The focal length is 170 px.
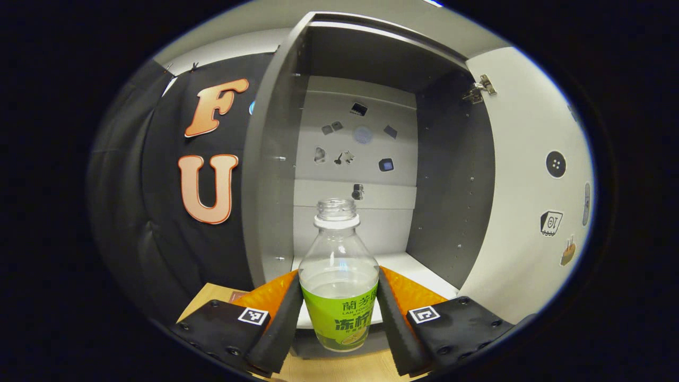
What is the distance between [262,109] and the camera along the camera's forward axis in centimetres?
13.1

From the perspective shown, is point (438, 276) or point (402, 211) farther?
point (402, 211)

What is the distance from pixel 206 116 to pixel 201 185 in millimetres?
351

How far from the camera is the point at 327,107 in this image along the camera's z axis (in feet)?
1.436

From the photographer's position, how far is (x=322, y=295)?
0.098 meters

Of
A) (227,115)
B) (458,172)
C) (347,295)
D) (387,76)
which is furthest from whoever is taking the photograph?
(227,115)

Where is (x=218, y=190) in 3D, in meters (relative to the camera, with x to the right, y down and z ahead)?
(-0.474, -0.013, 0.552)

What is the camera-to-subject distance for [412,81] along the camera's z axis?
38.6cm

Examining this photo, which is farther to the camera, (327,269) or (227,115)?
(227,115)

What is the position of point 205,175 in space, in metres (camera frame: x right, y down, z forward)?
(-0.549, -0.083, 0.539)

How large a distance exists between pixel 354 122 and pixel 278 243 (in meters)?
0.409

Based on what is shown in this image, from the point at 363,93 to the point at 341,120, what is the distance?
138mm

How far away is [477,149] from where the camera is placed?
26.1 cm

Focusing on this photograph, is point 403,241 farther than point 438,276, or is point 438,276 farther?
point 403,241

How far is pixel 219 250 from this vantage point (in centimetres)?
58.3

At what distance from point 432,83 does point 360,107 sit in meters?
0.263

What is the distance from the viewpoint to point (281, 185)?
0.257m

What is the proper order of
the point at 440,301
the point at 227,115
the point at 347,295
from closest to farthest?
the point at 440,301, the point at 347,295, the point at 227,115

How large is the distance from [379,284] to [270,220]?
14.9 centimetres

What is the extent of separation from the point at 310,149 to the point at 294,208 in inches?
7.24

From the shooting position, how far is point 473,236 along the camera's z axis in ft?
0.853

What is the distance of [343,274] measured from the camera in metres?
0.103

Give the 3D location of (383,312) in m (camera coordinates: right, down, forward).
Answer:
(0.031, 0.092, 0.085)
